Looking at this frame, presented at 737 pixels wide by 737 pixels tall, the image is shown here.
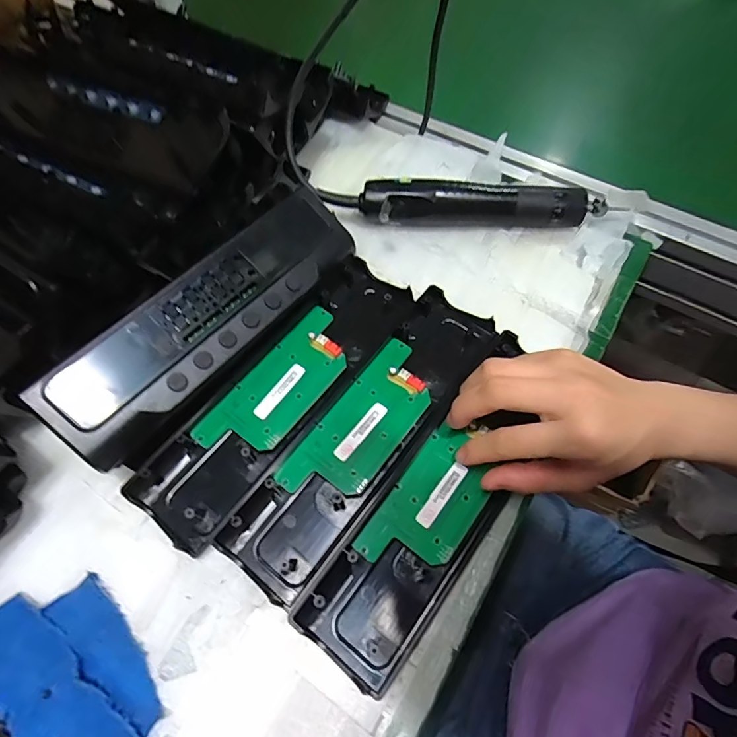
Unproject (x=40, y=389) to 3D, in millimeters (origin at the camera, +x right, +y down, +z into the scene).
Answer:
(-194, 13, 265)

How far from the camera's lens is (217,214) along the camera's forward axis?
338 mm

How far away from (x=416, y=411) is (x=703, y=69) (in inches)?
23.14

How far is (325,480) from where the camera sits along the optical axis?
0.305 m

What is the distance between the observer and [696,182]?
717mm

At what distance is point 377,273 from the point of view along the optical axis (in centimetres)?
38.8

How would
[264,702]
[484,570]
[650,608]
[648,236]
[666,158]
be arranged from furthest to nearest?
[666,158], [648,236], [650,608], [484,570], [264,702]

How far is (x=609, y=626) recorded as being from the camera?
365 mm

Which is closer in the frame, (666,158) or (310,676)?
(310,676)

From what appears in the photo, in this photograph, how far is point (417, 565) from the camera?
0.285 m

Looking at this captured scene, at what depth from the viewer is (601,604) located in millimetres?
390

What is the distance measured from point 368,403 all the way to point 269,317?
9.6 cm

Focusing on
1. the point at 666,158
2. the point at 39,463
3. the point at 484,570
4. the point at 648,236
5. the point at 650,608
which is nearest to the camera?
the point at 484,570

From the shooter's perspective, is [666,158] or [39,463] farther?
[666,158]

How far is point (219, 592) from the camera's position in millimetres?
283

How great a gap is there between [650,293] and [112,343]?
1.612 ft

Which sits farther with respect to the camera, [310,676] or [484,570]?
[484,570]

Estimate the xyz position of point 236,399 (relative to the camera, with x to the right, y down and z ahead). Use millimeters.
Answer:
(-98, 23, 331)

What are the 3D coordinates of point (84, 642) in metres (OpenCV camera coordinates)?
(-0.170, 0.164, 0.267)

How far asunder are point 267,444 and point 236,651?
126 mm

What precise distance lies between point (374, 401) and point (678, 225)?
33.5cm

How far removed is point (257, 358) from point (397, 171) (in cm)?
24.3

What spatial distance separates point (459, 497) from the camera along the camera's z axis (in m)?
0.298
